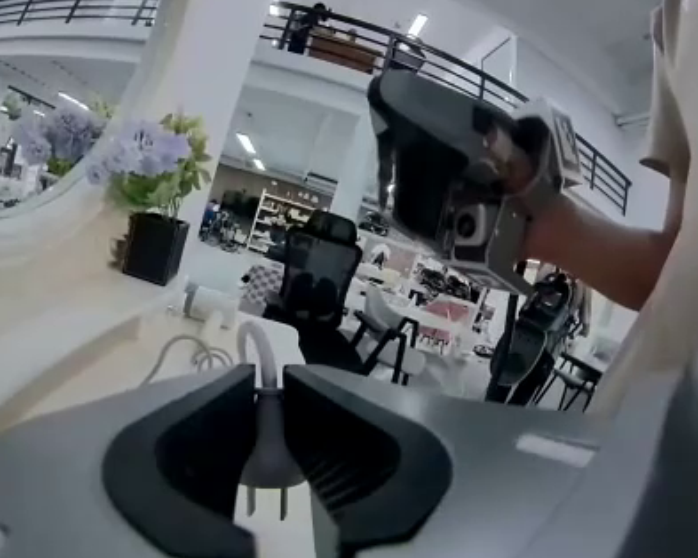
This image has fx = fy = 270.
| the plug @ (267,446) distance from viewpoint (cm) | 9.7 |
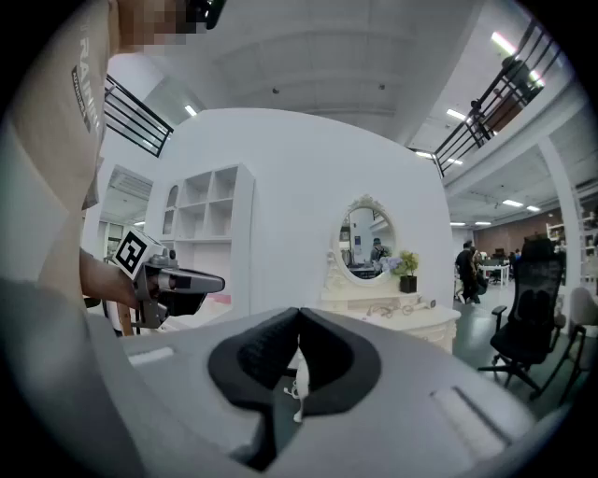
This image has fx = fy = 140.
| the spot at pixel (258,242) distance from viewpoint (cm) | 121.8 |
